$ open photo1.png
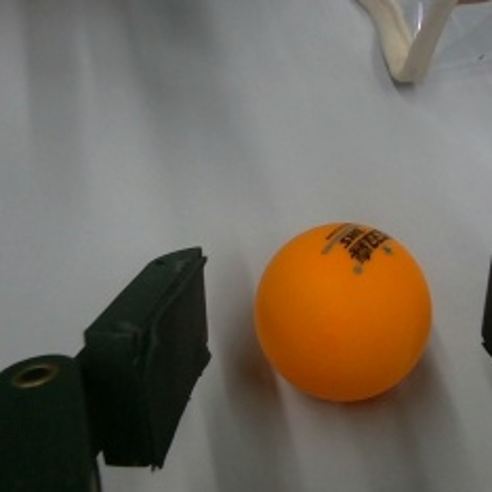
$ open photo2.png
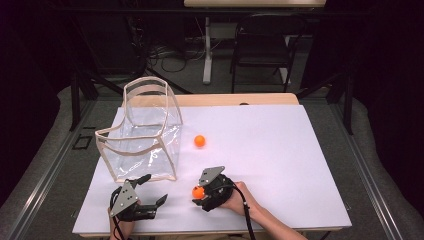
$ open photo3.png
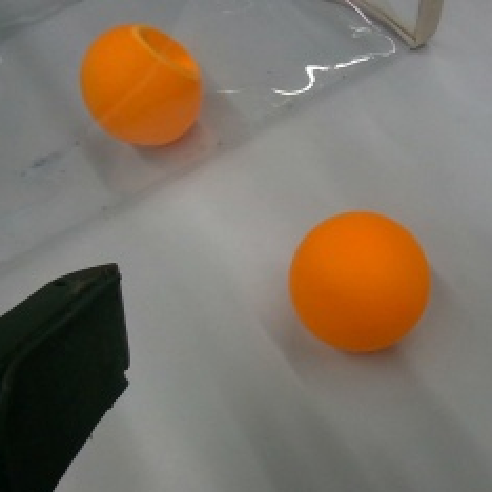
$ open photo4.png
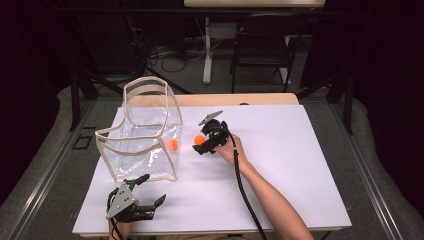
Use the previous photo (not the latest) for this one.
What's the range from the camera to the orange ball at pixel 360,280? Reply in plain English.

The depth is 11.8 centimetres.

